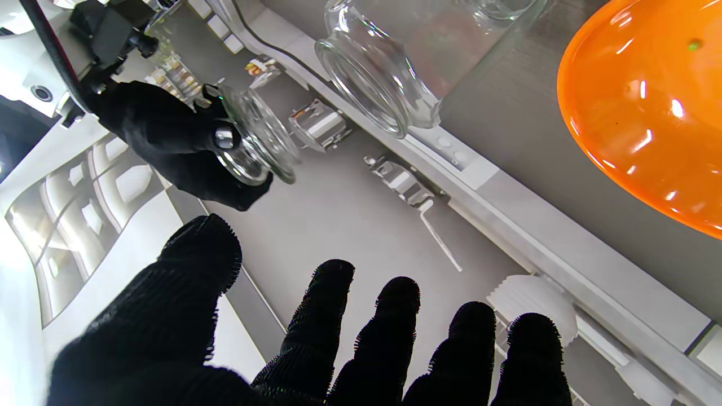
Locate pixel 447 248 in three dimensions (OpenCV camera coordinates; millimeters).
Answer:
(146, 50, 476)

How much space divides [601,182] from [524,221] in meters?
0.14

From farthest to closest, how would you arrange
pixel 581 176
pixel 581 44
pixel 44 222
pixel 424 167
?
pixel 44 222, pixel 424 167, pixel 581 176, pixel 581 44

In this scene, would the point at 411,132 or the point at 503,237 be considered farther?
the point at 411,132

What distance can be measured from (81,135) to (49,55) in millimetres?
869

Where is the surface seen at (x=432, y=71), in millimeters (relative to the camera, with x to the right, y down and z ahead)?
(53, -94, 201)

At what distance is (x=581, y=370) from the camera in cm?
38.1

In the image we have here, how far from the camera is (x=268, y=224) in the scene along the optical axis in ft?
1.86

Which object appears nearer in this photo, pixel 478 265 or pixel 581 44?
pixel 581 44

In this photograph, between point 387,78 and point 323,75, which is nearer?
point 387,78

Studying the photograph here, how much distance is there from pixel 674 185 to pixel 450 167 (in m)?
0.34

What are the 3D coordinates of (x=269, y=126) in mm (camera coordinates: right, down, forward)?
(-66, -71, 244)

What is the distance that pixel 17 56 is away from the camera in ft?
0.67

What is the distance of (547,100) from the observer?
0.994 ft

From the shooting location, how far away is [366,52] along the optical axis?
200mm

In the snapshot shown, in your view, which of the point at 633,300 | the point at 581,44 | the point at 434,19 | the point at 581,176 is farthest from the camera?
the point at 633,300

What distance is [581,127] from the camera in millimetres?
209

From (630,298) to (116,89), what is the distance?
61.3 cm

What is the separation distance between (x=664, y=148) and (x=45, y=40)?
0.41 metres

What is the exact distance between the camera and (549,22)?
0.775ft

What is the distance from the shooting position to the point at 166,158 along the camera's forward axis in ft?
0.85

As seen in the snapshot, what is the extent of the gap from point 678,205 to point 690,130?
4.7cm

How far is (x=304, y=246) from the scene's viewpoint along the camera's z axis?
20.92 inches
